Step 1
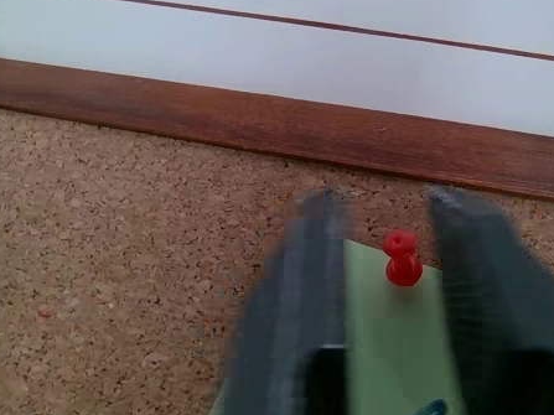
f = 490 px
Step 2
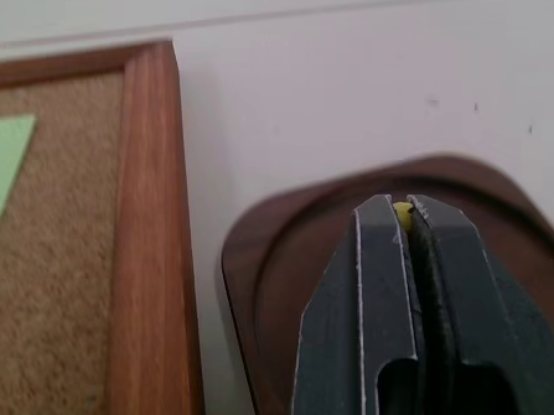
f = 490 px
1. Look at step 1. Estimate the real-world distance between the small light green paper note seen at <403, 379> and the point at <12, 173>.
Just about 4.7 inches.
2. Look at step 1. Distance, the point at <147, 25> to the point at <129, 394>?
Roughly 5.4 inches.
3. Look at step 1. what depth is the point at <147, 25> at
The point at <147, 25> sits about 7.4 inches away.
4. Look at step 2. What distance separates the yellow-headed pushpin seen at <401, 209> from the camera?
The depth is 3.5 inches.
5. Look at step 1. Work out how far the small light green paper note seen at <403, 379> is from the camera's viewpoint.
3.9 inches.
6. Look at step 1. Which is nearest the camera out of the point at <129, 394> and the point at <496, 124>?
Pretty sure it's the point at <129, 394>.
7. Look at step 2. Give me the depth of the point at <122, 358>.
4.6 inches from the camera.
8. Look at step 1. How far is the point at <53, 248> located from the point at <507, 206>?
Around 4.5 inches.
